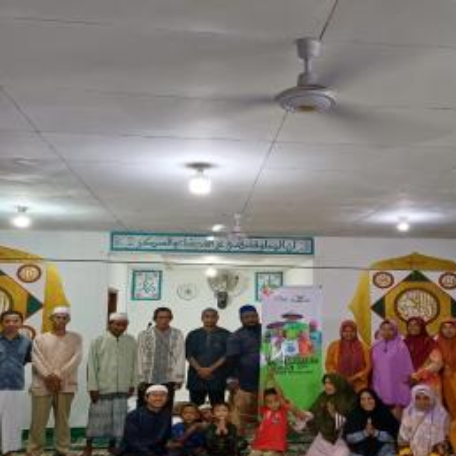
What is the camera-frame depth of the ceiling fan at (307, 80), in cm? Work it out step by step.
Edges: (303, 37), (303, 112)
Actual size parallel to the image plane ≈ 28.9 cm
Apparent size = 112 − 37 = 75 px
Focal length ≈ 520 px
Distance = focal length × actual size / apparent size = 520 × 28.9 / 75 = 200.4 cm
